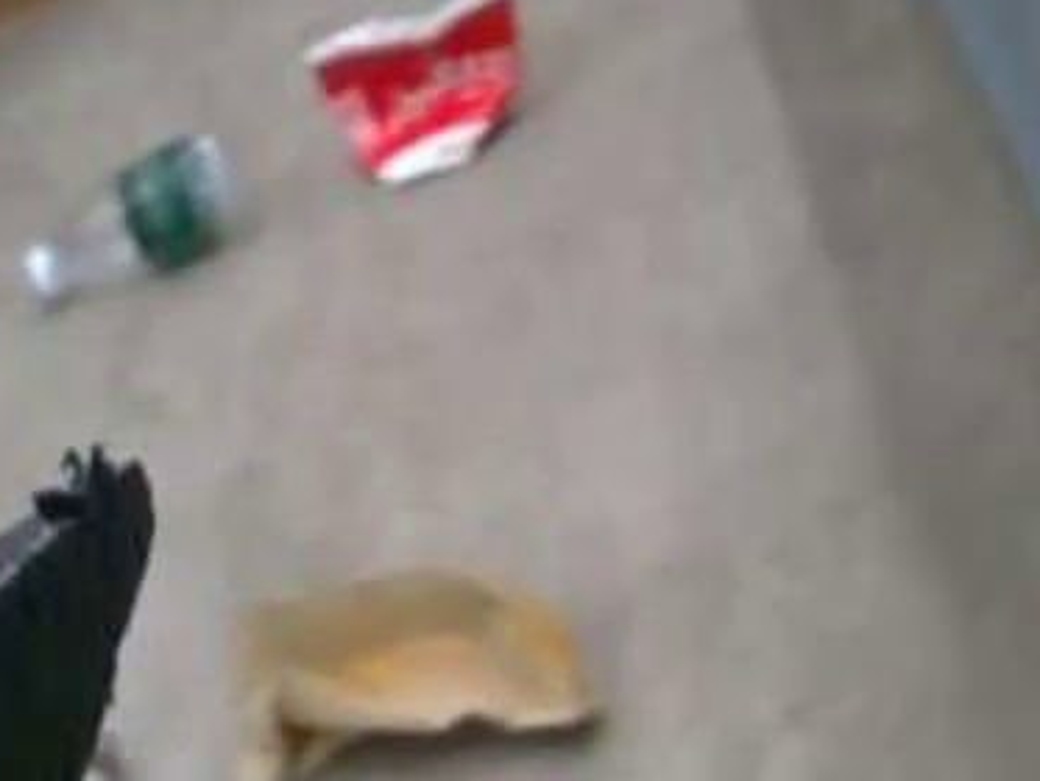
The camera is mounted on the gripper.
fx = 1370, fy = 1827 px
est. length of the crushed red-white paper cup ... 14.8 cm.
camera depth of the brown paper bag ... 66.0 cm.
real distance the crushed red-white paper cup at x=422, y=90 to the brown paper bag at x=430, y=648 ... 48.7 cm.
